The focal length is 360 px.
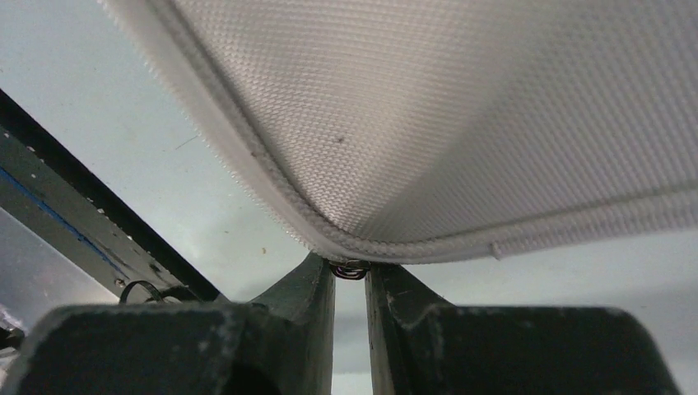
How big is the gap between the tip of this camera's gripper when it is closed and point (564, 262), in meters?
0.13

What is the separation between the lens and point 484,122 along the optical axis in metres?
0.10

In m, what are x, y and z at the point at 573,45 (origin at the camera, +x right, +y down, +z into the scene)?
(0.060, -0.041, 0.094)

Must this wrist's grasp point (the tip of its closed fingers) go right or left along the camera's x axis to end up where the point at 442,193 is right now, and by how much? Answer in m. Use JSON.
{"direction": "right", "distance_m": 0.028}

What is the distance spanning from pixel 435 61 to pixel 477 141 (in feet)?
0.08

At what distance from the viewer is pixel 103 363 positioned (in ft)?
0.10

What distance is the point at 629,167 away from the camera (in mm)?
108

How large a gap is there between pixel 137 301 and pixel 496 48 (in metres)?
0.41

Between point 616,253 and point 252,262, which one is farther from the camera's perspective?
point 252,262

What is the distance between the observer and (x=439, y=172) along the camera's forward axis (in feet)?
0.34

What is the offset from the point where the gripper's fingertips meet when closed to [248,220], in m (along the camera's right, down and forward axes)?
(-0.075, -0.001, 0.107)

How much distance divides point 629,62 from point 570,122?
0.79 inches

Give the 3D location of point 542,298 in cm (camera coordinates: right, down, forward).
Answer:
(12.0, 6.3, 22.2)

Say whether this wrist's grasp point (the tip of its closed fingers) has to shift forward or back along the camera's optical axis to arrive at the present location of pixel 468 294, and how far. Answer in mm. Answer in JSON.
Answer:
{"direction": "forward", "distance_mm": 89}

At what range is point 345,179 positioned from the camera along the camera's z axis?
10.2 cm

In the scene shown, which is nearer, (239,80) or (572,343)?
(572,343)

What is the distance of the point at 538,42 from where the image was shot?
0.09 m

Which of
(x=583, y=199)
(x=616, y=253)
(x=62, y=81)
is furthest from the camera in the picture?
(x=62, y=81)

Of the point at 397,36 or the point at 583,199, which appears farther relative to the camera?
the point at 583,199

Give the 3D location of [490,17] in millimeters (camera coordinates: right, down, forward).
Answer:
(36, -47, 91)

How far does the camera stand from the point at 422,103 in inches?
3.76

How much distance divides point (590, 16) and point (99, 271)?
1.449 ft

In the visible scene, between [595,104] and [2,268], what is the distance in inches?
24.48

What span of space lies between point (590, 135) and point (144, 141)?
0.25 metres

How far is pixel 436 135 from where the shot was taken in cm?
9.9

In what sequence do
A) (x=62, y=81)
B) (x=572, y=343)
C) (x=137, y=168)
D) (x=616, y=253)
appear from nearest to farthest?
(x=572, y=343)
(x=616, y=253)
(x=62, y=81)
(x=137, y=168)

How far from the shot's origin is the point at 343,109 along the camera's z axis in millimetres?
94
